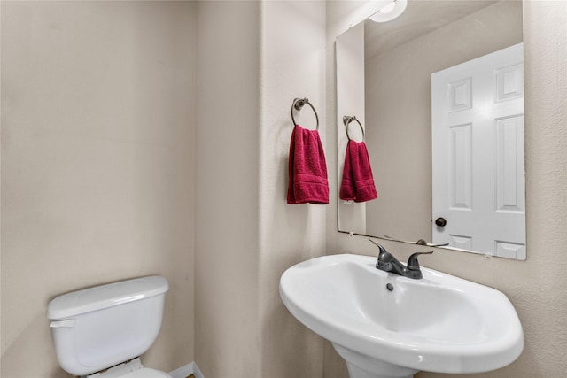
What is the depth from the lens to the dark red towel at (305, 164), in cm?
101.2
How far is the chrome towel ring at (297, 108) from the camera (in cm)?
108.1
